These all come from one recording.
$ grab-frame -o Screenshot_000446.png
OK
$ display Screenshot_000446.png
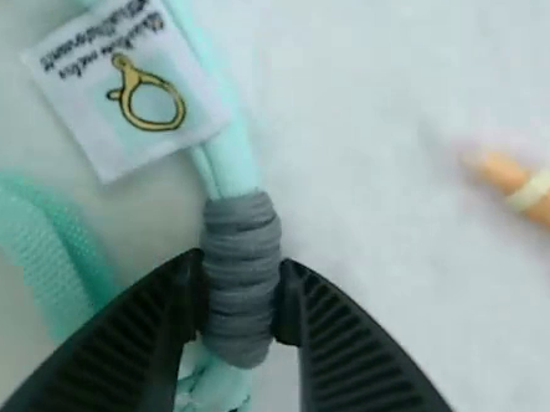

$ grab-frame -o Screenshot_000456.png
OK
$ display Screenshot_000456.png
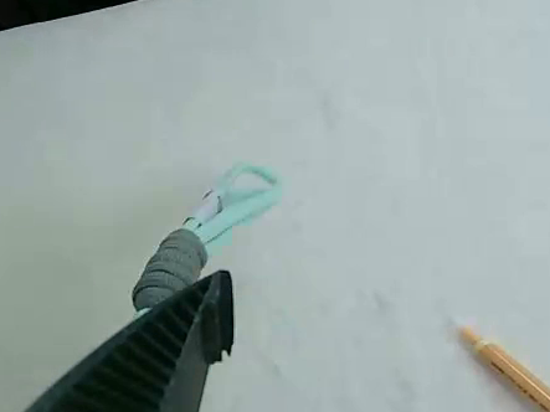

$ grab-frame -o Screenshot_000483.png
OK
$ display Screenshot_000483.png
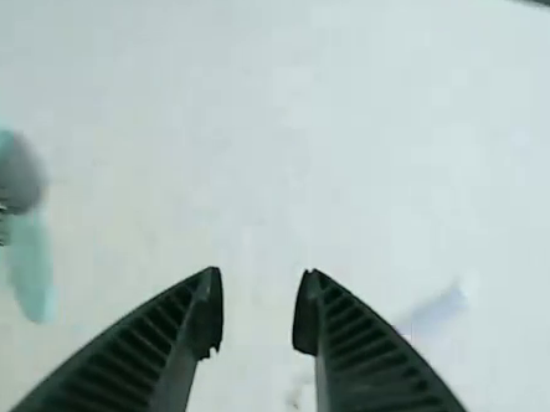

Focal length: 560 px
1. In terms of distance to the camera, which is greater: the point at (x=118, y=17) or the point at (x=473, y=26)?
Looks like the point at (x=473, y=26).
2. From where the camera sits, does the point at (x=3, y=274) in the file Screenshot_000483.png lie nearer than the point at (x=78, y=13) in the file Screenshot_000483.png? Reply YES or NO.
YES
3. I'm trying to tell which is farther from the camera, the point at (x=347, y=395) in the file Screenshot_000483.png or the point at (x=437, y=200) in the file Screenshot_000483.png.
The point at (x=437, y=200) in the file Screenshot_000483.png is more distant.
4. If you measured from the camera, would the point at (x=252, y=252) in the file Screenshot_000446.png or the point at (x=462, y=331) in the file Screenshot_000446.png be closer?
The point at (x=252, y=252) in the file Screenshot_000446.png, I think.
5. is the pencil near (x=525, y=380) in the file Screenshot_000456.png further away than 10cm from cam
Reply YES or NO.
YES
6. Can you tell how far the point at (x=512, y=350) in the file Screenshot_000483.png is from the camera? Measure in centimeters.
The point at (x=512, y=350) in the file Screenshot_000483.png sits about 38.8cm away.
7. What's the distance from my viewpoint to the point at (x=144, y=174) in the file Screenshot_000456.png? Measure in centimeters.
Maybe 34.8cm.
